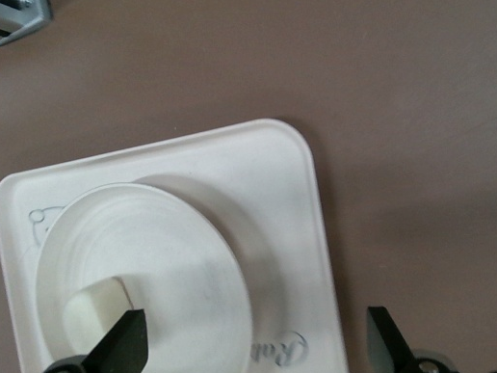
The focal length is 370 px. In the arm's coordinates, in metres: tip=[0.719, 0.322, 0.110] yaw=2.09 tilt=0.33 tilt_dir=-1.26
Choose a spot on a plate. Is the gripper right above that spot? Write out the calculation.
Plate: at (145, 293)
Spot straight below the gripper: (313, 254)
Offset right in the image ≈ -0.143 m
Offset up in the image ≈ -0.042 m
Image right, in the arm's axes = (cos(yaw), sin(yaw)) = (cos(2.09), sin(2.09)) = (-0.496, 0.868)
Image up, in the arm's axes = (-sin(yaw), cos(yaw)) = (-0.868, -0.496)
Move = offset right × image right + offset up × image up = -0.143 × (-0.496, 0.868) + (-0.042) × (-0.868, -0.496) = (0.107, -0.103) m
New position = tip + move = (0.719, 0.322) + (0.107, -0.103) = (0.826, 0.219) m
Length of the move = √(0.107² + (-0.103)²) = 0.149 m
Lined up (within 0.02 m)? 0.149 ≥ 0.02, so no
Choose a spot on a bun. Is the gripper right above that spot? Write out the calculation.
Bun: at (91, 312)
Spot straight below the gripper: (313, 254)
Offset right in the image ≈ -0.192 m
Offset up in the image ≈ -0.060 m
Image right, in the arm's axes = (cos(yaw), sin(yaw)) = (cos(2.09), sin(2.09)) = (-0.496, 0.868)
Image up, in the arm's axes = (-sin(yaw), cos(yaw)) = (-0.868, -0.496)
Move = offset right × image right + offset up × image up = -0.192 × (-0.496, 0.868) + (-0.060) × (-0.868, -0.496) = (0.147, -0.137) m
New position = tip + move = (0.719, 0.322) + (0.147, -0.137) = (0.866, 0.185) m
Length of the move = √(0.147² + (-0.137)²) = 0.201 m
Lined up (within 0.02 m)? 0.201 ≥ 0.02, so no
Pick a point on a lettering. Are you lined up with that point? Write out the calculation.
Lettering: at (279, 351)
Spot straight below the gripper: (313, 254)
Offset right in the image ≈ -0.027 m
Offset up in the image ≈ -0.076 m
Image right, in the arm's axes = (cos(yaw), sin(yaw)) = (cos(2.09), sin(2.09)) = (-0.496, 0.868)
Image up, in the arm's axes = (-sin(yaw), cos(yaw)) = (-0.868, -0.496)
Move = offset right × image right + offset up × image up = -0.027 × (-0.496, 0.868) + (-0.076) × (-0.868, -0.496) = (0.079, 0.014) m
New position = tip + move = (0.719, 0.322) + (0.079, 0.014) = (0.798, 0.336) m
Length of the move = √(0.079² + 0.014²) = 0.080 m
Lined up (within 0.02 m)? 0.080 ≥ 0.02, so no
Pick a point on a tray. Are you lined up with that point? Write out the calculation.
Tray: at (260, 177)
Spot straight below the gripper: (313, 254)
Offset right in the image ≈ -0.039 m
Offset up in the image ≈ 0.055 m
Image right, in the arm's axes = (cos(yaw), sin(yaw)) = (cos(2.09), sin(2.09)) = (-0.496, 0.868)
Image up, in the arm's axes = (-sin(yaw), cos(yaw)) = (-0.868, -0.496)
Move = offset right × image right + offset up × image up = -0.039 × (-0.496, 0.868) + 0.055 × (-0.868, -0.496) = (-0.028, -0.061) m
New position = tip + move = (0.719, 0.322) + (-0.028, -0.061) = (0.691, 0.261) m
Length of the move = √((-0.028)² + (-0.061)²) = 0.067 m
Lined up (within 0.02 m)? 0.067 ≥ 0.02, so no
